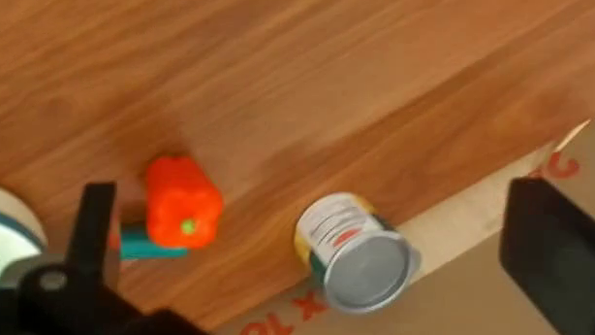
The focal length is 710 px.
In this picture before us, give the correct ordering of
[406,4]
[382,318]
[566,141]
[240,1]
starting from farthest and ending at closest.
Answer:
[566,141] → [382,318] → [406,4] → [240,1]

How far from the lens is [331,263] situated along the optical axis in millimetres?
480

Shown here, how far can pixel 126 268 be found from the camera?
0.482 metres

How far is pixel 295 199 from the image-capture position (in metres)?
0.506

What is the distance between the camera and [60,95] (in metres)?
0.412

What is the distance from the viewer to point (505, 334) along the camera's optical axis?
1.603ft

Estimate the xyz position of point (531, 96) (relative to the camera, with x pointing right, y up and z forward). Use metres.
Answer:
(0.165, 0.052, 0.540)

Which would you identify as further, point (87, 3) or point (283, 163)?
point (283, 163)

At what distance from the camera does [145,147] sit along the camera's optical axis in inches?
17.60

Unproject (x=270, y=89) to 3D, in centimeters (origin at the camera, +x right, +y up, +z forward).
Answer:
(-1.8, 5.0, 46.2)

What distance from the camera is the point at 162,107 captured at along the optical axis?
43.9cm

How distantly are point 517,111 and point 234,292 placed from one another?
0.243 m

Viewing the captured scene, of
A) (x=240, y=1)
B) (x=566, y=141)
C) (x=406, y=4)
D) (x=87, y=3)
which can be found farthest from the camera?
(x=566, y=141)

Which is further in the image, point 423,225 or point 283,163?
point 423,225

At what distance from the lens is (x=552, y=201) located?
154mm

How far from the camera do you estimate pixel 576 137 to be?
0.577 m

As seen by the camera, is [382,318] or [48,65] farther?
[382,318]

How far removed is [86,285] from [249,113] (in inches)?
14.05

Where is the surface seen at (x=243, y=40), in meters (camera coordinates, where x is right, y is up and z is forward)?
(-0.034, 0.079, 0.440)

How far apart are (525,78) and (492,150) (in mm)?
56

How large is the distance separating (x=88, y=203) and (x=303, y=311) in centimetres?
42.2

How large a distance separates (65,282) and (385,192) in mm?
432

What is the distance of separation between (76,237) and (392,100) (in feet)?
1.285
